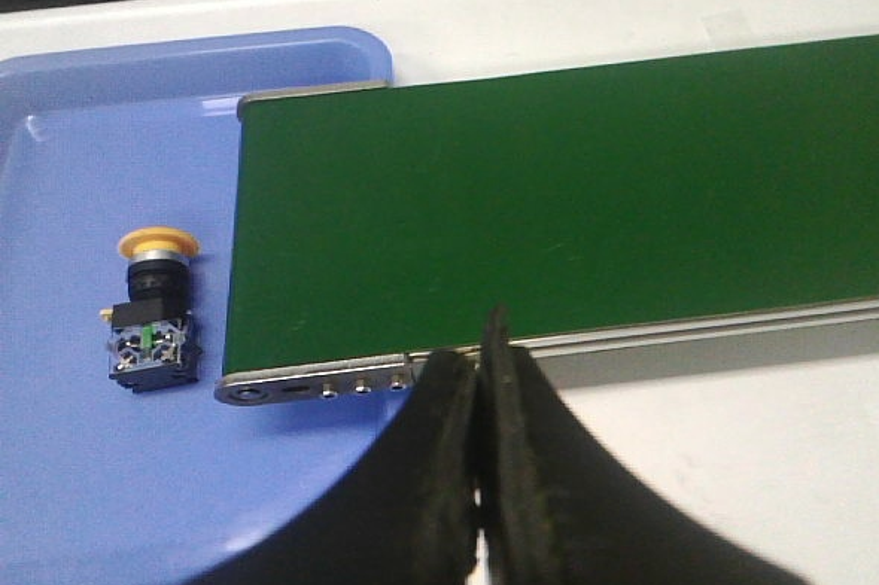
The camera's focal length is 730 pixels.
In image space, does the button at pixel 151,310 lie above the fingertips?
Yes.
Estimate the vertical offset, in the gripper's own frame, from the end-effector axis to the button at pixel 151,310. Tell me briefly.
It's 8.9 cm down.
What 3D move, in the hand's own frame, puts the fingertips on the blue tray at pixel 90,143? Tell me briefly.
Move 22.9 cm left, 3.6 cm down and 34.4 cm forward.
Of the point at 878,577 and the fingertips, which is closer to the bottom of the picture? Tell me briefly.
The point at 878,577 is nearer the bottom of the picture than the fingertips.
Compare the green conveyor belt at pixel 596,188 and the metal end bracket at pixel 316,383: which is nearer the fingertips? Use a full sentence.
Of the green conveyor belt at pixel 596,188 and the metal end bracket at pixel 316,383, the one the claw is nearest to is the metal end bracket.
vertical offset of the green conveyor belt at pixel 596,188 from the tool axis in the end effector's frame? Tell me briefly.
Go 2.9 cm down.
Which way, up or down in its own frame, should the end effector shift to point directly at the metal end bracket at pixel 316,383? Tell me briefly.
The gripper should go down.
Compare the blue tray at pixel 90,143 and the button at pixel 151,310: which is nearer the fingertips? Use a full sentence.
Of the blue tray at pixel 90,143 and the button at pixel 151,310, the one the claw is nearest to is the button.
